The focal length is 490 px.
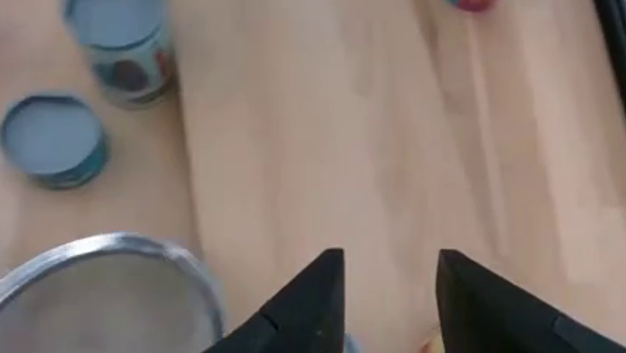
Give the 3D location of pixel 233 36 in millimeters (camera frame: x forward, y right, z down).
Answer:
(381, -60, -106)

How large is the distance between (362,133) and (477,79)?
0.519 feet

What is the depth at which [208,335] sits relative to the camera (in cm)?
30.7

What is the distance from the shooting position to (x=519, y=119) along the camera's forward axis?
1.458ft

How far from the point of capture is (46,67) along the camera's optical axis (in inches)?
15.70

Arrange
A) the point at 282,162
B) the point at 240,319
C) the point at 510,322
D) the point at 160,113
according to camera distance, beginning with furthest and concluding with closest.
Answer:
the point at 160,113
the point at 282,162
the point at 240,319
the point at 510,322

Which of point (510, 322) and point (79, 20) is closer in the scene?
point (510, 322)

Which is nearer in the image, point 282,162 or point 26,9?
point 282,162

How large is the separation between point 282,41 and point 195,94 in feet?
0.264

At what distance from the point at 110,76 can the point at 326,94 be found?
0.153 m

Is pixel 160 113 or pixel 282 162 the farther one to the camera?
pixel 160 113

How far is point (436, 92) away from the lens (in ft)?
1.268

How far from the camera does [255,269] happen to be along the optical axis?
319 millimetres

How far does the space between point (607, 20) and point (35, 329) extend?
57.4 centimetres

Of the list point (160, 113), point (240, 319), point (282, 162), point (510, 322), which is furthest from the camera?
point (160, 113)

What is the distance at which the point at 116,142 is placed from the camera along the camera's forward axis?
38.3 centimetres

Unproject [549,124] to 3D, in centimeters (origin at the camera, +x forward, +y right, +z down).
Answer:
(44.7, 22.1, -4.9)

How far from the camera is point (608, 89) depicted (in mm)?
473

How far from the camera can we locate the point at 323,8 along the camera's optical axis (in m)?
0.404

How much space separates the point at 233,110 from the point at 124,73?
7.7 centimetres

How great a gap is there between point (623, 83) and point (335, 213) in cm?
33.8

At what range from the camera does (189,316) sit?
31.2 cm

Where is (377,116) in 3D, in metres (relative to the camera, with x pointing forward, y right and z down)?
(0.373, 0.050, -0.045)
